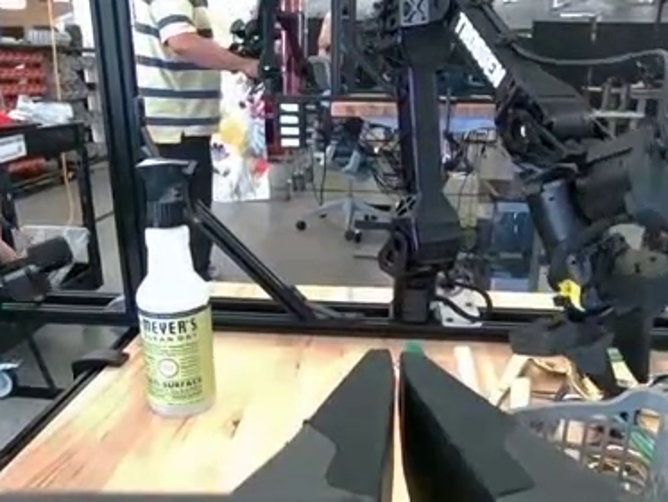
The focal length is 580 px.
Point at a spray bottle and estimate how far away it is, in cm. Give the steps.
Location: (172, 298)
Opposite edges: (160, 161), (183, 414)
Size in pixels = √((183 - 160)² + (414 - 161)²) = 254 px
Actual size ≈ 24.1 cm
Depth = focal length × actual size / size in pixels = 580 × 24.1 / 254 = 55.0 cm
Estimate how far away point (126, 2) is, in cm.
66.0
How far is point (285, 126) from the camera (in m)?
2.308
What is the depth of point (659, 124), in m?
0.441
